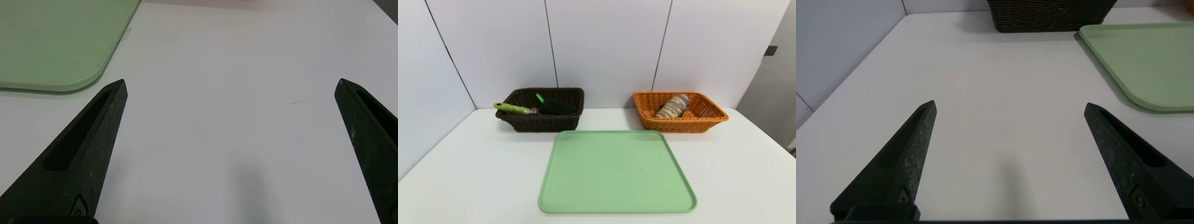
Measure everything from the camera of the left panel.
Q: How far is the white worktop seen at (230, 43) from where the picture was taken? (in mm) A rough figure will do.
A: about 345 mm
Q: please estimate depth for the green tray seen at (23, 26)
(in mm) A rough figure will do.
A: about 341 mm
Q: I need to know: is the point at (266, 15) over 300 mm from the camera?
A: yes
Q: The point at (173, 10) or the point at (267, 95), farther from camera?
A: the point at (173, 10)
Q: Is it the case that the point at (213, 181) is closer to the camera than the point at (11, 114)?
A: yes
